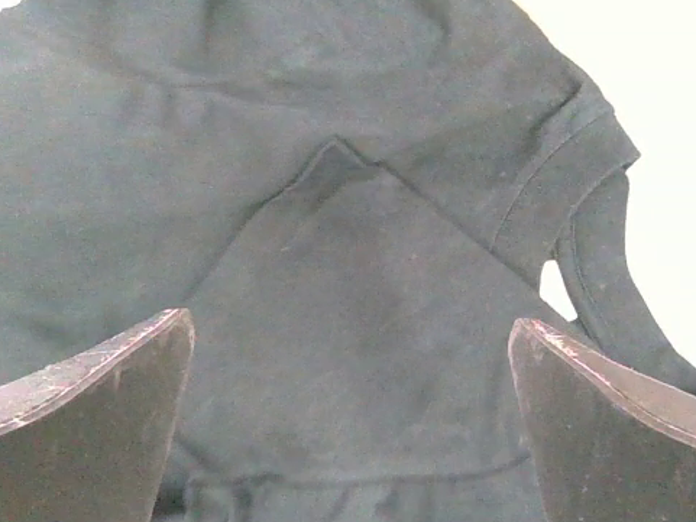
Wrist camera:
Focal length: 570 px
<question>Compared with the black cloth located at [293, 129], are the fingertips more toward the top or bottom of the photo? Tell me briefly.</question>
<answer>The fingertips are closer to the bottom edge than the black cloth located at [293, 129].</answer>
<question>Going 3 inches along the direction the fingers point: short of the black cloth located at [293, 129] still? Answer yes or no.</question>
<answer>yes</answer>
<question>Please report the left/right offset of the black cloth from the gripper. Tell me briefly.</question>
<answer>Approximately 1.3 inches to the left.</answer>
